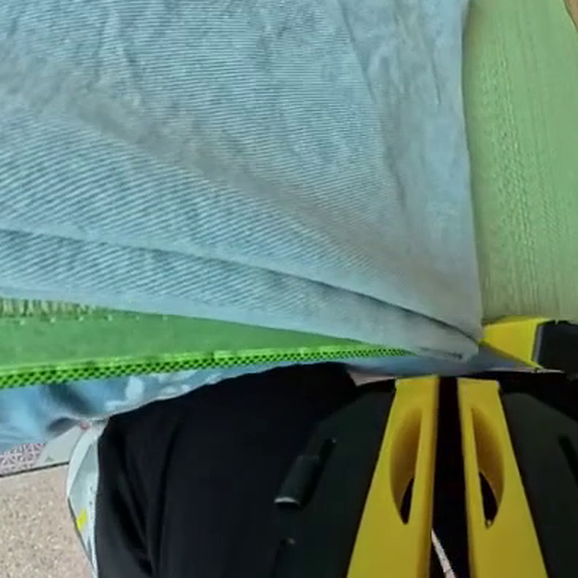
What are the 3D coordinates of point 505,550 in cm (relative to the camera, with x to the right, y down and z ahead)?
(3.6, 4.6, 5.5)

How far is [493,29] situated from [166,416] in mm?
402

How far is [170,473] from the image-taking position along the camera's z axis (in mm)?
179

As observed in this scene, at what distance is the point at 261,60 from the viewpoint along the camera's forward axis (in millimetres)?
116

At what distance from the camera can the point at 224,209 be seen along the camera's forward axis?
9.5cm

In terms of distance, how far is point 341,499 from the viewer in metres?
0.077

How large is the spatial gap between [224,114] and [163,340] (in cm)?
5.9

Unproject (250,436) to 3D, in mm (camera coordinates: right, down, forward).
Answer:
(-18, 60, 170)

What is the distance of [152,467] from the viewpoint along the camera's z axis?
0.186 m

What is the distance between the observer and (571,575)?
4.6 cm

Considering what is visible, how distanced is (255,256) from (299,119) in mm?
51

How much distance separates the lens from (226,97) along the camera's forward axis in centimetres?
10.8

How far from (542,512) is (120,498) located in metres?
0.215

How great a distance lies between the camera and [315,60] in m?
0.131

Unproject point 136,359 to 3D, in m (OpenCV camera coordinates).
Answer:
(-0.041, 0.016, 0.110)

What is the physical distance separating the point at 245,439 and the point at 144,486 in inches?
2.65

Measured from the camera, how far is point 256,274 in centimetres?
10.5

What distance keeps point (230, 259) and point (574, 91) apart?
24.31 inches
